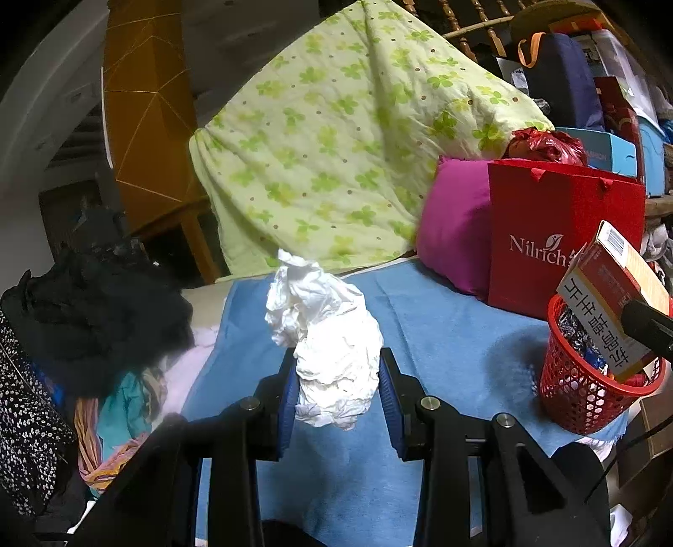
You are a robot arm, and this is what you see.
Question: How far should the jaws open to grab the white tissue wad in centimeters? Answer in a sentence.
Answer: That'd be about 3.9 centimeters.

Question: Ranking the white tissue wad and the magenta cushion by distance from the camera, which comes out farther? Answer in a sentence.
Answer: It's the magenta cushion.

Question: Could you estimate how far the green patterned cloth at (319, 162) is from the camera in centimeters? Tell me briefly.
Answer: Roughly 105.4 centimeters.

